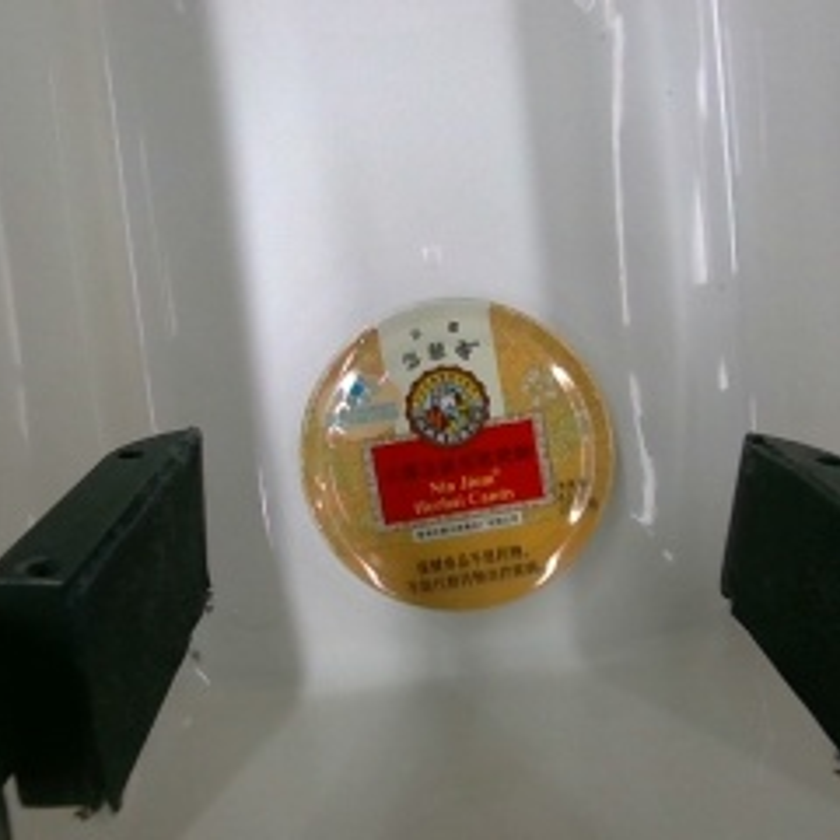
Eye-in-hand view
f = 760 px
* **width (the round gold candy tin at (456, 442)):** 7 cm
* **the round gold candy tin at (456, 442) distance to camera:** 17 cm
